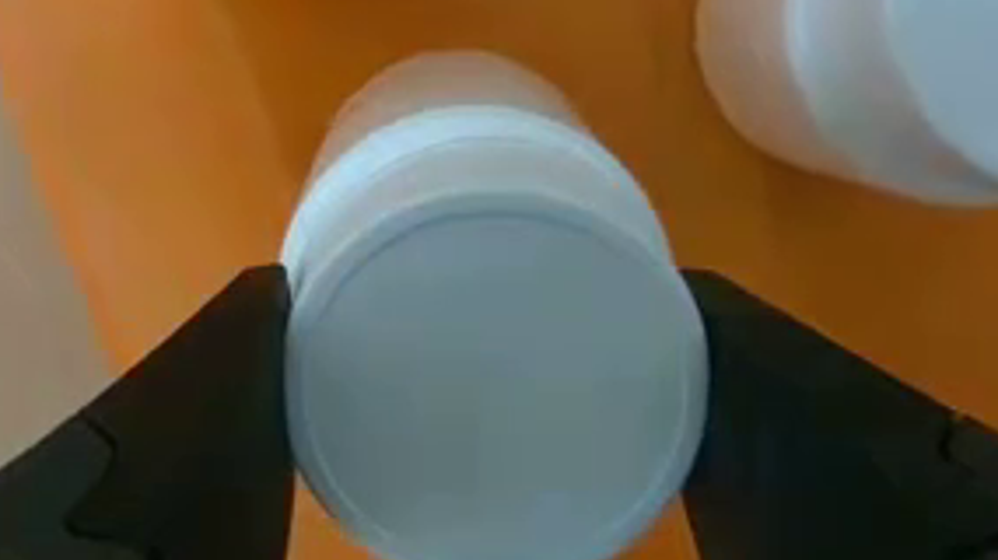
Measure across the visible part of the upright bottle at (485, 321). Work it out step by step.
Real span: about 3.4 cm
Opposite edges: (287, 327), (700, 315)
Span in the image = sqrt((700 - 287)^2 + (327 - 315)^2) = 413 px
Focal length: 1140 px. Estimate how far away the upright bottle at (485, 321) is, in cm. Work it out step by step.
Distance = focal length * real span / span in the image = 1140 * 3.4 / 413 = 9.4 cm
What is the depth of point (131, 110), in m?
0.182
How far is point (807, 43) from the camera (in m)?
0.118
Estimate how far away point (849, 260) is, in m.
0.173
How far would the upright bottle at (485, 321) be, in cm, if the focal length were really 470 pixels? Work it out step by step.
Distance = focal length * real span / span in the image = 470 * 3.4 / 413 = 3.9 cm
